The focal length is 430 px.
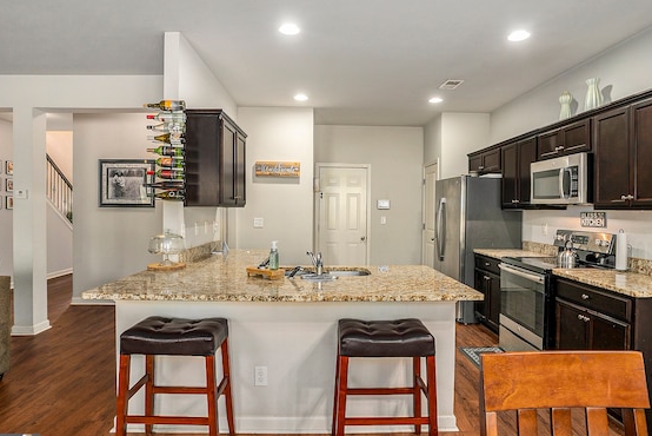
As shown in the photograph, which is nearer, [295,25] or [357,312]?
[357,312]

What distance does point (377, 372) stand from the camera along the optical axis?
253cm

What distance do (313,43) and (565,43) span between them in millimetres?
1941

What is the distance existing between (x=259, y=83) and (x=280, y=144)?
1.20 m

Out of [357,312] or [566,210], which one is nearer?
[357,312]

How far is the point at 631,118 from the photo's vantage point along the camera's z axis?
2733mm

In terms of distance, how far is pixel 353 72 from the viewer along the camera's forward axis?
158 inches

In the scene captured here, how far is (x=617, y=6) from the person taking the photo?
2.59 metres

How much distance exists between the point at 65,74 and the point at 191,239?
88.0 inches

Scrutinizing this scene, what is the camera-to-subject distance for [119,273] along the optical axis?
572 centimetres

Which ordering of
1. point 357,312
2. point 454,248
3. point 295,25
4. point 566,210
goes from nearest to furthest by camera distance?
point 357,312
point 295,25
point 566,210
point 454,248

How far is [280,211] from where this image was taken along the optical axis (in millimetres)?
5515

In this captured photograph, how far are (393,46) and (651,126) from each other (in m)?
1.85

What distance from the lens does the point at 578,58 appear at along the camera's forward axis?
11.6 feet

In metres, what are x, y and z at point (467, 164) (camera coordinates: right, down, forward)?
(1.92, -0.72, 5.70)

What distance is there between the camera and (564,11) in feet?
8.76

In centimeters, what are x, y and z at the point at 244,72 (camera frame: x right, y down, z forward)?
(-77, -138, 406)

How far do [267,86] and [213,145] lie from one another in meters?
1.57

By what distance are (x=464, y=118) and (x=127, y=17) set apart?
4.21 metres

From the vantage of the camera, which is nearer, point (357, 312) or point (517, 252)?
point (357, 312)

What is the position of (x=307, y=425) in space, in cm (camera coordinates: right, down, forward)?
(-10, 122, 255)

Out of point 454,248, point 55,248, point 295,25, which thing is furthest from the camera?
point 55,248

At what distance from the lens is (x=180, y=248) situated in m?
3.12
